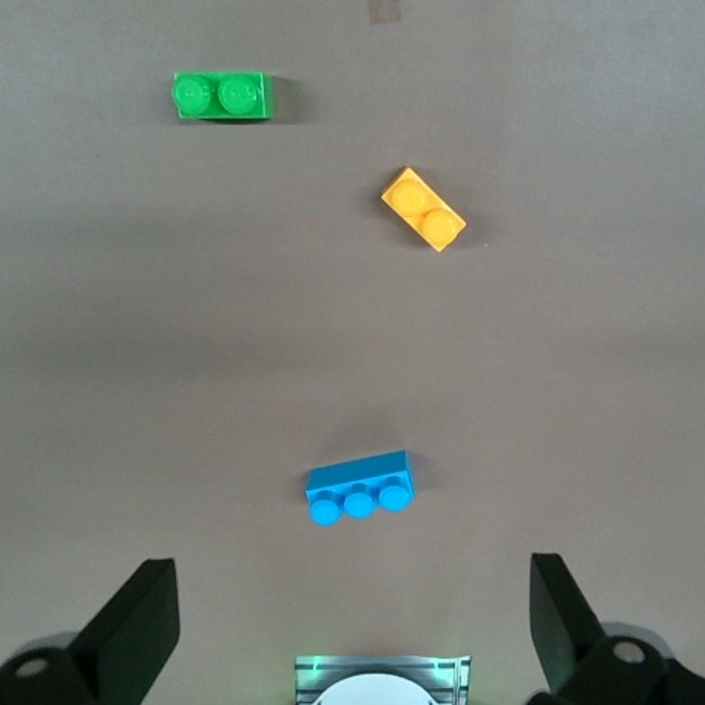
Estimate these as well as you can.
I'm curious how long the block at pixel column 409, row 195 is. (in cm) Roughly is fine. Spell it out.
six centimetres

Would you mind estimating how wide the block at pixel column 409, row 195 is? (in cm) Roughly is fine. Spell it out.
three centimetres

